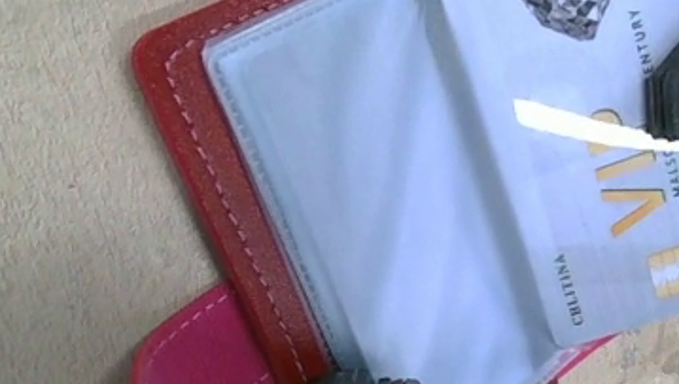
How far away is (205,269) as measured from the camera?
0.14 m

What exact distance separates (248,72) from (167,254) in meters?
0.03

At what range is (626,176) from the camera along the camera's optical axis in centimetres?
16.4

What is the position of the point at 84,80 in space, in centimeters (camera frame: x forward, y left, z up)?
(12.3, 3.7, 1.6)

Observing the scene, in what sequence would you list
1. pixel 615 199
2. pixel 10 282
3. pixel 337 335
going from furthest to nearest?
pixel 615 199 > pixel 337 335 > pixel 10 282

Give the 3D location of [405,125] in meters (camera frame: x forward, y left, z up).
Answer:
(0.145, -0.012, 0.012)

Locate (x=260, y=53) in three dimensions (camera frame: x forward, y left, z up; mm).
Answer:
(130, 12, 21)

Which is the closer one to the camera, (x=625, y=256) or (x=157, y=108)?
(x=157, y=108)

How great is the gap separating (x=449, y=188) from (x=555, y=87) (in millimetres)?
29

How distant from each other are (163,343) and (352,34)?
0.193ft

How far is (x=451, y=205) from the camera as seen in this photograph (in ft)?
0.50

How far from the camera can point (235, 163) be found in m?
0.13

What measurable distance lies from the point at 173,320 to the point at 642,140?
9.9cm

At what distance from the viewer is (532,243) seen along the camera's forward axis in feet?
0.53

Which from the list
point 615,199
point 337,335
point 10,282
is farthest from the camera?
point 615,199

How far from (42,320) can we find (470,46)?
0.09 m

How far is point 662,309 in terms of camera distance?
0.17m

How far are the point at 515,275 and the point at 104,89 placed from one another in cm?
8.5

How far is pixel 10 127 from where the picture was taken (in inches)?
4.66

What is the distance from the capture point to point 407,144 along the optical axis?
14.5 centimetres

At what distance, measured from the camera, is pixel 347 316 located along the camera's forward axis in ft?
0.47

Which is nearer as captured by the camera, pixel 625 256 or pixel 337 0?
pixel 337 0
